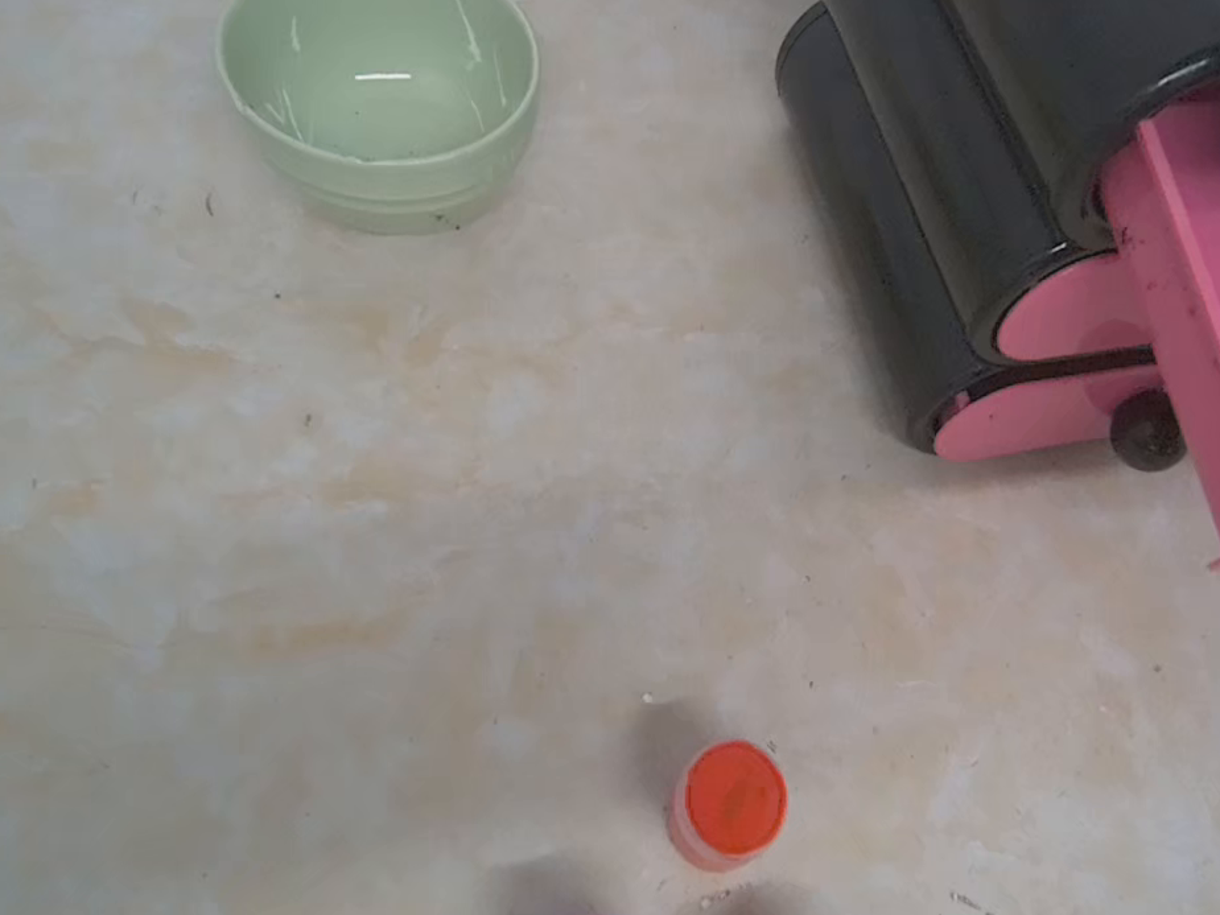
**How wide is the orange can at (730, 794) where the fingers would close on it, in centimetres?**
Maybe 3.7 centimetres.

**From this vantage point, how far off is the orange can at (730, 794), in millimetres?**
Approximately 259 millimetres.

